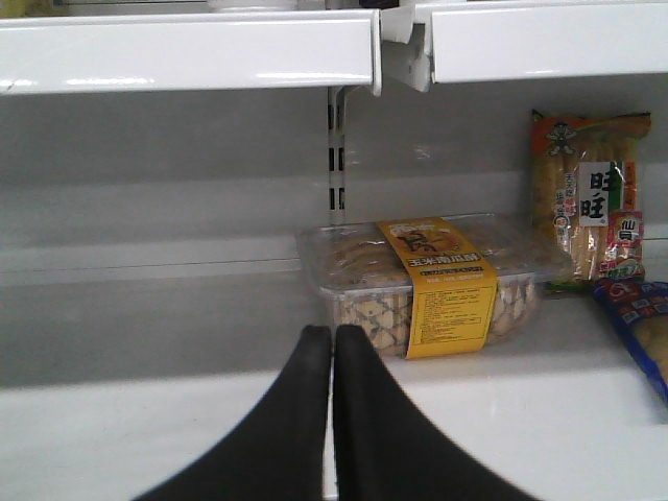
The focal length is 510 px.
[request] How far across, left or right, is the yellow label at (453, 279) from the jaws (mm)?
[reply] right 103
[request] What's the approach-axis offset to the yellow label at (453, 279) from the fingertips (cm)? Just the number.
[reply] 29.3
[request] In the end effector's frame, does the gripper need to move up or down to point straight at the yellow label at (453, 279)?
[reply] down
